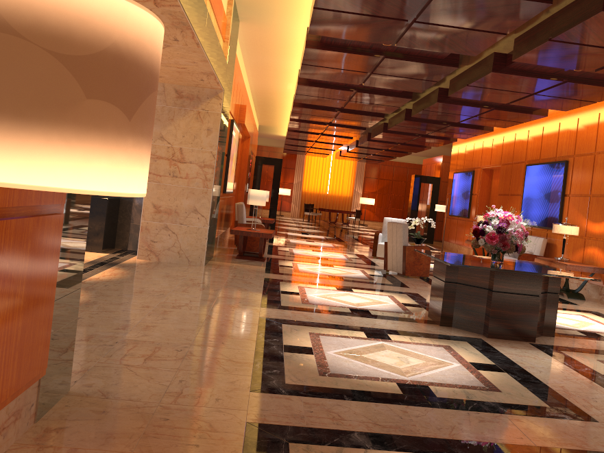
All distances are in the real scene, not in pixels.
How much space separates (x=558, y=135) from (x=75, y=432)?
40.0ft

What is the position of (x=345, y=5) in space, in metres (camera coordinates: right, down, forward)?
(0.45, -2.31, 6.24)

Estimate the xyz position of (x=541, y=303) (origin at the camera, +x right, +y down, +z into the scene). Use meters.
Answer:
(2.64, 0.85, 6.64)

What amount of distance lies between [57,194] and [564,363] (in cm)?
467

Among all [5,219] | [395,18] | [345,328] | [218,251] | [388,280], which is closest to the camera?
[5,219]

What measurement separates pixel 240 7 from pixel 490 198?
34.7 ft

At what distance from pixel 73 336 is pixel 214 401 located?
2.91 ft

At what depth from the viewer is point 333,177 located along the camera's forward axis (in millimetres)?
33720

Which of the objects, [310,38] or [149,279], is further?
[310,38]

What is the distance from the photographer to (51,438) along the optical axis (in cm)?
293

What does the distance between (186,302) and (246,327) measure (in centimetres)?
111

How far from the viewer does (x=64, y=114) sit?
1.80ft

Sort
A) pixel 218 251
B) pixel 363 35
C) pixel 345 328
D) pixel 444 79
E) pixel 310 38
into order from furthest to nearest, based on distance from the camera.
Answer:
pixel 444 79
pixel 218 251
pixel 310 38
pixel 363 35
pixel 345 328

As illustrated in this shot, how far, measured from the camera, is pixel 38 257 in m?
2.71

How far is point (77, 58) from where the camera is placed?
0.55m

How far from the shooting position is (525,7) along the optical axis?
563 cm

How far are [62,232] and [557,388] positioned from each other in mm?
3764

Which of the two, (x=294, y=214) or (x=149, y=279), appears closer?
(x=149, y=279)

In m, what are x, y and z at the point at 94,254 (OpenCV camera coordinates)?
(-3.18, 0.43, 9.44)

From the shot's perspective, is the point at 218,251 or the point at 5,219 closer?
the point at 5,219

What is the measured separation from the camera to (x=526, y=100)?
33.0ft

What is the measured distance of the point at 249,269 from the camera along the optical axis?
31.7 feet

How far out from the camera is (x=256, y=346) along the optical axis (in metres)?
5.00
